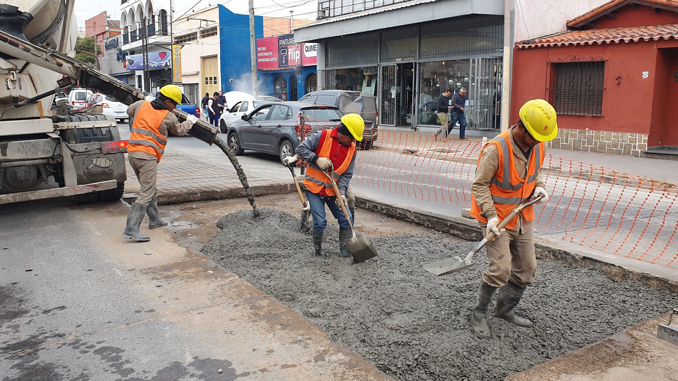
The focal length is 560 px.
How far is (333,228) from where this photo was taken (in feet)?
22.9

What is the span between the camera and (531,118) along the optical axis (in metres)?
3.58

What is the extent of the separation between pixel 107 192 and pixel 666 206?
8.64 metres

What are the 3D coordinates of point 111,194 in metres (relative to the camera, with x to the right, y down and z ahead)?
(-3.39, 0.06, 8.37)

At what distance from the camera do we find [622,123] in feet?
49.2

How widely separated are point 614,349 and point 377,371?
1665mm

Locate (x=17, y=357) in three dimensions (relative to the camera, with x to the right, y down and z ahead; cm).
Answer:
(-211, 110, 367)

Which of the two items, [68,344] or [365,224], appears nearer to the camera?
[68,344]

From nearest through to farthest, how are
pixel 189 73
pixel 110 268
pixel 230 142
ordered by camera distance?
pixel 110 268
pixel 230 142
pixel 189 73

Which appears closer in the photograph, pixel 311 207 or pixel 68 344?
pixel 68 344

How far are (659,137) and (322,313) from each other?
1385cm

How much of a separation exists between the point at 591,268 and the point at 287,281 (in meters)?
2.85

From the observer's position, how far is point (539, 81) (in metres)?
17.0

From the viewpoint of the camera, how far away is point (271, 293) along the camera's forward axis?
15.6 feet

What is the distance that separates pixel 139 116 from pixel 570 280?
4888 millimetres

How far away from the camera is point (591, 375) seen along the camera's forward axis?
3436 millimetres

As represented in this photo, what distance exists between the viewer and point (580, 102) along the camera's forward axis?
1607cm

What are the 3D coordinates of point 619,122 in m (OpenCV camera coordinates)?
(7.49, -1.81, 15.06)

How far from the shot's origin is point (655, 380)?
134 inches

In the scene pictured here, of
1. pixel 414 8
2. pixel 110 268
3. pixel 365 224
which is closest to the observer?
pixel 110 268

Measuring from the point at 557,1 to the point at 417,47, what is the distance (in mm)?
5231

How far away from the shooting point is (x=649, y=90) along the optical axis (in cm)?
1438
